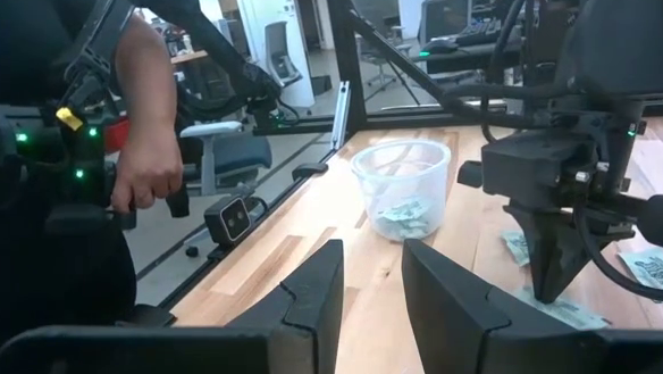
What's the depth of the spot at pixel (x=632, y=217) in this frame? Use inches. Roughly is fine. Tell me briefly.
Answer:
Roughly 8 inches.
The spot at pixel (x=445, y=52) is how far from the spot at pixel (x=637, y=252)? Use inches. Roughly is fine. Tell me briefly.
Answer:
~41 inches
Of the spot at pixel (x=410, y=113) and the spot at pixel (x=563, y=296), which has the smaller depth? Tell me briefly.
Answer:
The spot at pixel (x=563, y=296) is closest.
